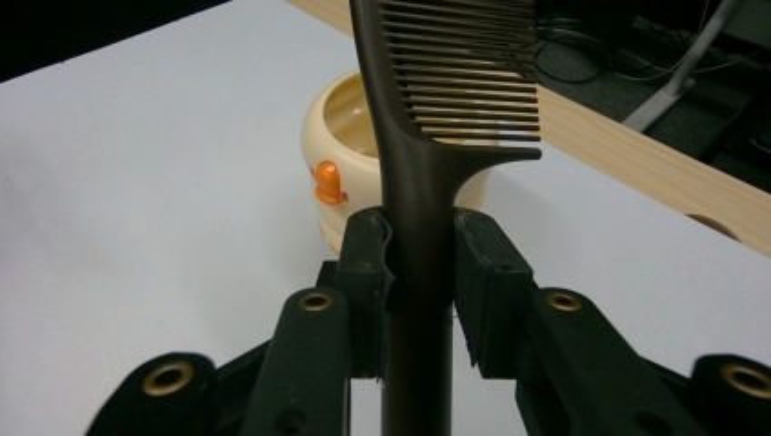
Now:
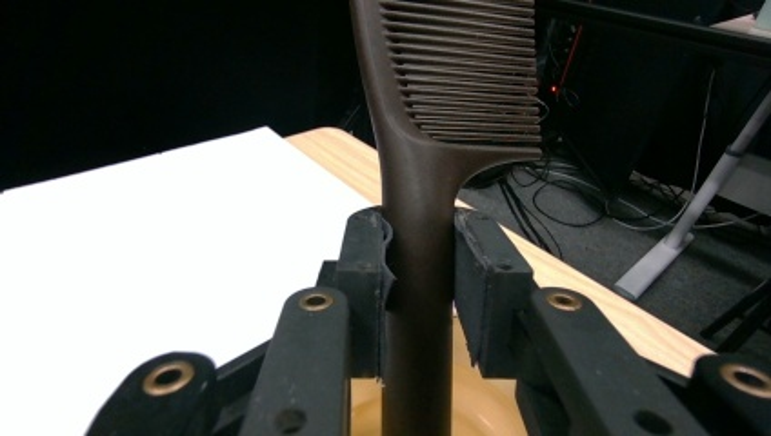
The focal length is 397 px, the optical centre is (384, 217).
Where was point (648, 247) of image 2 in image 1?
[646, 97]
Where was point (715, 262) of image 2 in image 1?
[712, 106]
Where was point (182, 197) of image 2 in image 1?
[208, 54]
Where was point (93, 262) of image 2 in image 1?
[157, 106]
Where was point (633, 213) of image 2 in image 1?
[636, 64]
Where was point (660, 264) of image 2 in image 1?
[657, 112]
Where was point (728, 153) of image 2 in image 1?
out of view
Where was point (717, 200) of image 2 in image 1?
[721, 39]
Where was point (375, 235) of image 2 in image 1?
on the gripper
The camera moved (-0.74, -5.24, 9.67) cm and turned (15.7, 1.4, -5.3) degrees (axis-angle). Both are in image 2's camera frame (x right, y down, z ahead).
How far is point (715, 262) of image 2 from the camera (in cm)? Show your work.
In image 1: (712, 106)
Lens distortion: small
With the camera's turn undone = (712, 106) rotated by (-15.7, -1.4, 5.3) degrees = (691, 247)
Disparity in x = 691 - 715 = -24 px
Pixels from centre = 691 - 384 = 307 px
Depth = (focal length * move right - pixels from centre * move ahead) / disparity = (397 * (-0.74) - 307 * 9.67) / (-24) = (-293.78 - 2968.69) / (-24) = -3262.47 / (-24) = 135.9 cm
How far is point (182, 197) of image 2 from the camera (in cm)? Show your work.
In image 1: (208, 54)
Lens distortion: small
With the camera's turn undone = (208, 54) rotated by (-15.7, -1.4, 5.3) degrees = (220, 155)
Disparity in y = 155 - 197 = -42 px
Pixels from centre = 155 - 217 = -62 px
Depth = (focal length * move down - pixels from centre * move ahead) / disparity = (397 * (-5.24) - (-62) * 9.67) / (-42) = (-2080.28 - (-599.54)) / (-42) = -1480.74 / (-42) = 35.3 cm
